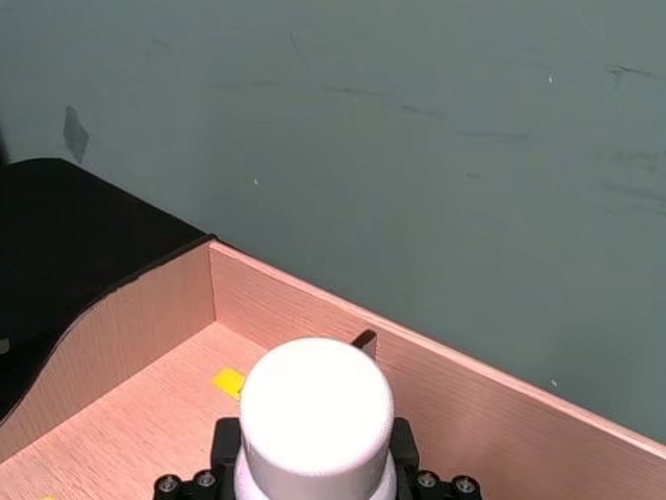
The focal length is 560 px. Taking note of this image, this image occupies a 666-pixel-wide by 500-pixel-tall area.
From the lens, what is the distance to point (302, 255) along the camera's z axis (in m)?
0.513

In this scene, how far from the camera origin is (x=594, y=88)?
304 millimetres

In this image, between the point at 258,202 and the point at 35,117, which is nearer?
the point at 258,202

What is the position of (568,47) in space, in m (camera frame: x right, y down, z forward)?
(0.123, -0.107, 0.304)

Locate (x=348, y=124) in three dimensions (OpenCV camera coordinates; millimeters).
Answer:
(11, -93, 416)

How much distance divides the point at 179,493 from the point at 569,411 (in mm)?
144

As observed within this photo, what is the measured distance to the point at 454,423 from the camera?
9.49 inches

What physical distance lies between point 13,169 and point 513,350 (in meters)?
0.662

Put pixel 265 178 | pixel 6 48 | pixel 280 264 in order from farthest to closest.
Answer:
pixel 6 48
pixel 280 264
pixel 265 178

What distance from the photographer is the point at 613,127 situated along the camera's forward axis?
306mm

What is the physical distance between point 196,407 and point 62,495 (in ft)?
0.230

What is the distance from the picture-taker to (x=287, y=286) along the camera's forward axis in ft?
0.894

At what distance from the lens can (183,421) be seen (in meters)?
0.260

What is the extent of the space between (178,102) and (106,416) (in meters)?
0.362

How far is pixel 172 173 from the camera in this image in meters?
0.596

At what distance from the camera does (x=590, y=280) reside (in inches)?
13.69

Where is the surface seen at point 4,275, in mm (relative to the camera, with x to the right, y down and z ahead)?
(-314, 24, 504)

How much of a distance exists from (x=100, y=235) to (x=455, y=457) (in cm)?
45.9

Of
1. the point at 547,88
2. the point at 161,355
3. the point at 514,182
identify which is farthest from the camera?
the point at 514,182

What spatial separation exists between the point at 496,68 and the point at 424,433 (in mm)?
210

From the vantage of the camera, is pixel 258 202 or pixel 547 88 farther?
pixel 258 202

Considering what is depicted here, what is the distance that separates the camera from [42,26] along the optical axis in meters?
0.650

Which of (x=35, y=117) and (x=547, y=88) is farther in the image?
(x=35, y=117)
